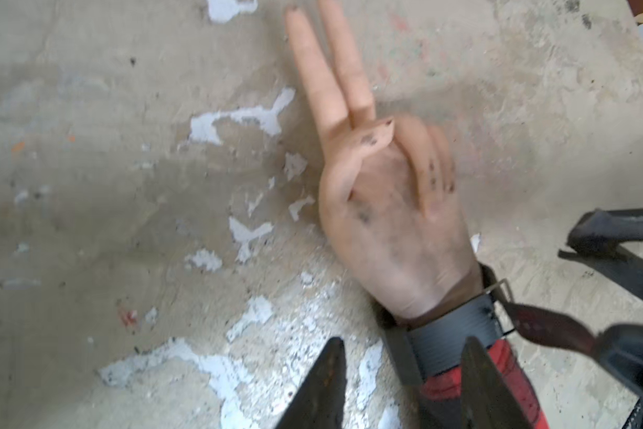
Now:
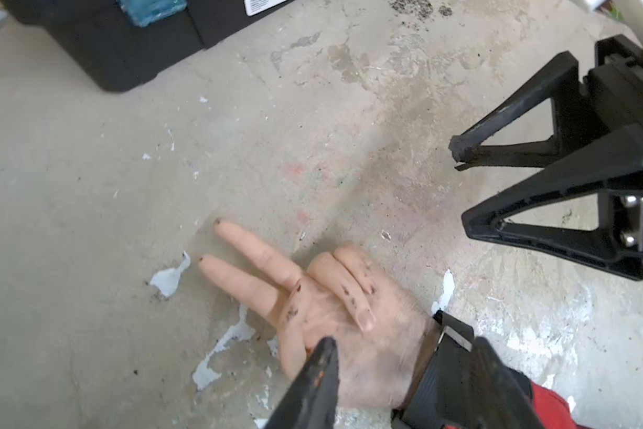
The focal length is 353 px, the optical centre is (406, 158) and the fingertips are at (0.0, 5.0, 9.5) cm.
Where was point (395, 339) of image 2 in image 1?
[442, 253]
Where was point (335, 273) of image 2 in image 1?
[427, 144]
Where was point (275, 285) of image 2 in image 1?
[347, 104]
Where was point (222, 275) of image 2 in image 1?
[305, 44]
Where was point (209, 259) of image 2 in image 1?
[301, 17]
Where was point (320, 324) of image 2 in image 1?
[376, 178]
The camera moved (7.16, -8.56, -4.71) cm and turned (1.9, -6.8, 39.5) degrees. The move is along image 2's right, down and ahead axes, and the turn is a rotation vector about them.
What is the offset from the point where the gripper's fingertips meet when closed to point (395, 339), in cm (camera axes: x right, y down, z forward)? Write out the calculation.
In image 1: (442, 253)
Lens distortion: small
Without the rotation = (442, 253) rotated by (-1.9, 6.8, -39.5) degrees = (541, 207)
Shift in x = 541 - 395 = 146 px
Pixels from centre = 541 - 406 = 135 px
Depth = (focal length × move right - pixels from centre × move ahead) / shift = (353 × 7.16 - 135 × (-4.71)) / 146 = (2527.48 - (-635.85)) / 146 = 3163.33 / 146 = 21.7 cm
Right of the camera ≈ -0.7 cm
Down from the camera ≈ 10.4 cm
From the fingertips = (right, down, depth) - fingertips = (-0.7, 10.4, 21.7) - (0.0, 5.0, 9.5) = (-0.7, 5.4, 12.2) cm
If I closed now, would that point be between the fingertips? no
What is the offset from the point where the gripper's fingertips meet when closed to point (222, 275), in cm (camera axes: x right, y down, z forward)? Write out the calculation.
In image 1: (305, 44)
Lens distortion: small, but non-square pixels can throw off triangulation
Depth by eye ≈ 23.8 cm
Right of the camera ≈ -12.5 cm
Down from the camera ≈ 7.4 cm
From the fingertips = (right, down, depth) - fingertips = (-12.5, 7.4, 23.8) - (0.0, 5.0, 9.5) = (-12.5, 2.4, 14.3) cm
If I closed now, would that point be between the fingertips? no
